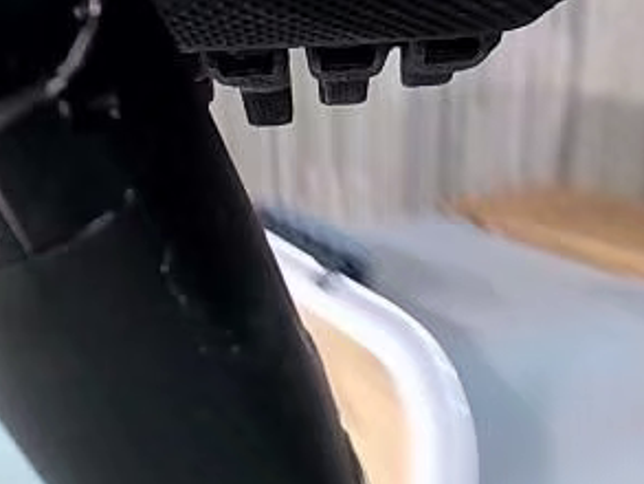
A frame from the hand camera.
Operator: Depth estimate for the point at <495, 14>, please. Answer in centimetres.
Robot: 9.2 centimetres
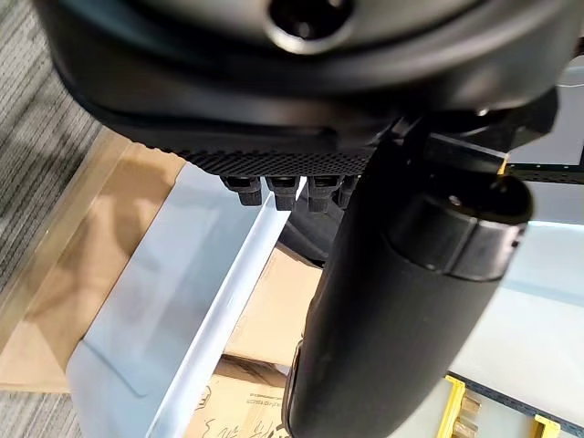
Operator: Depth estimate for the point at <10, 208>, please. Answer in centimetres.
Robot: 51.2 centimetres
